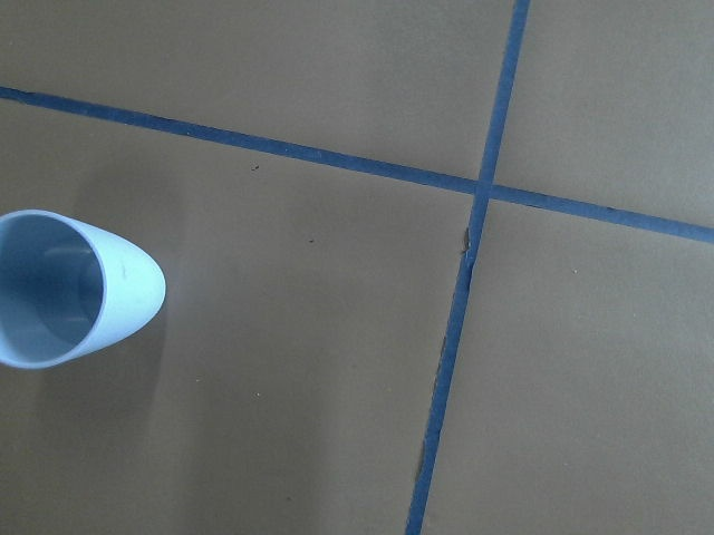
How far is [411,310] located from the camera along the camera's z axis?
35.6cm

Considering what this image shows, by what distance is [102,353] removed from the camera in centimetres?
35.9

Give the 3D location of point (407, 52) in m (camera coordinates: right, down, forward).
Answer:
(0.035, -0.150, 0.364)

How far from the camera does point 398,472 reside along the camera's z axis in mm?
351

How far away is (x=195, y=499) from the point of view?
0.35 metres

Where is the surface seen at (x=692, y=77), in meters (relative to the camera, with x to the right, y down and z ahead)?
(0.233, -0.132, 0.358)

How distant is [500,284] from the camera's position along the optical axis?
35.5cm

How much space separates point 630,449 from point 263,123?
33.8 cm

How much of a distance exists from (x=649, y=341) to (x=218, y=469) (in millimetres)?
308

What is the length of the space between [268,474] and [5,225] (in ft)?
0.73

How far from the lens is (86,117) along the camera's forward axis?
367mm

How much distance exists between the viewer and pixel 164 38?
36.8 centimetres

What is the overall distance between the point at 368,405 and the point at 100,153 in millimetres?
259

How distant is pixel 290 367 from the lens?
35.6 centimetres

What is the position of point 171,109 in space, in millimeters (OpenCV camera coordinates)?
(-133, -111, 366)

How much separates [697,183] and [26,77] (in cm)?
48.0

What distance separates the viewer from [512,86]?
0.36 meters

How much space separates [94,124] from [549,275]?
0.34 meters
